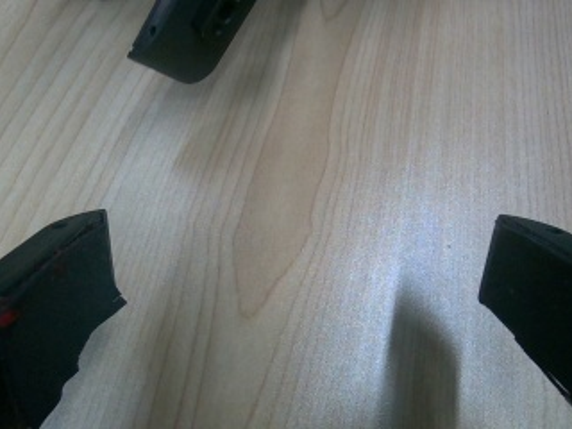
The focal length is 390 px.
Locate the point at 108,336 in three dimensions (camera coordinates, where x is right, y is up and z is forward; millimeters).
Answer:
(-49, -34, 104)

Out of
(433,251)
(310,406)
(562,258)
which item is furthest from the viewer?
(433,251)

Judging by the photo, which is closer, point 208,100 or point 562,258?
point 562,258

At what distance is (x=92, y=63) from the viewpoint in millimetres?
149

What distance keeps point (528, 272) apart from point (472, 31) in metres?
0.13

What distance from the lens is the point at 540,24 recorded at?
17.0cm

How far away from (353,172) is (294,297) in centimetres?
4.8

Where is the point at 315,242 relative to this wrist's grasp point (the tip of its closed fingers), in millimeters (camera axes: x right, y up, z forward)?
(7, -1, 7)

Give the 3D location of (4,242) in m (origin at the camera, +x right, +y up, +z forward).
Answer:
(-0.087, -0.009, 0.114)

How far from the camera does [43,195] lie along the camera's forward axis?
122 mm

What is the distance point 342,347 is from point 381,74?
0.10 m

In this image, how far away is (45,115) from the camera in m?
0.14

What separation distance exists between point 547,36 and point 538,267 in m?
0.14

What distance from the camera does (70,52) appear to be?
151 mm

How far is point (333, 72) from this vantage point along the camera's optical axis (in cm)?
15.3

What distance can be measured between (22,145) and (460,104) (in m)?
0.16

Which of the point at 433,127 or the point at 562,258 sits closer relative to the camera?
the point at 562,258

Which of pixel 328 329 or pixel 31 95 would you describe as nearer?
pixel 328 329

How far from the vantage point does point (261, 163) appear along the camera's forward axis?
0.433ft

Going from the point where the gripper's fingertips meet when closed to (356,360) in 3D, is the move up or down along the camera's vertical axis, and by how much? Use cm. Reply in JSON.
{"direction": "down", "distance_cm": 3.2}

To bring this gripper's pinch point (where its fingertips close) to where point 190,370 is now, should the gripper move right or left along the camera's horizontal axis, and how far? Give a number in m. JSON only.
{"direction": "left", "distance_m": 0.028}

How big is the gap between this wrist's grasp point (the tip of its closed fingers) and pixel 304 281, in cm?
1.3

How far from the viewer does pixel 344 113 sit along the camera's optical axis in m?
0.14

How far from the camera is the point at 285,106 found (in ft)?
0.47

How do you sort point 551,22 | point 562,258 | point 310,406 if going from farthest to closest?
point 551,22 > point 310,406 > point 562,258

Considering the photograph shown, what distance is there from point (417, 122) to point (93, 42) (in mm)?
132

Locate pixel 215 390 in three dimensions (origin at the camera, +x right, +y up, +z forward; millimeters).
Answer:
(-19, -46, 100)
